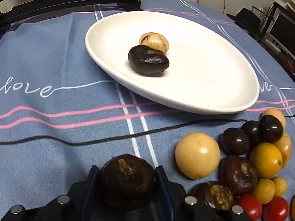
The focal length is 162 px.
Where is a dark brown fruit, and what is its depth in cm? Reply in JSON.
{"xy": [126, 182], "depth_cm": 10.0}
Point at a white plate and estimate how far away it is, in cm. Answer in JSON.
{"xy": [219, 98], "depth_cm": 17.6}
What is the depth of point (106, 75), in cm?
18.5
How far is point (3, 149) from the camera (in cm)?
12.0
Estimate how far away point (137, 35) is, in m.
0.239
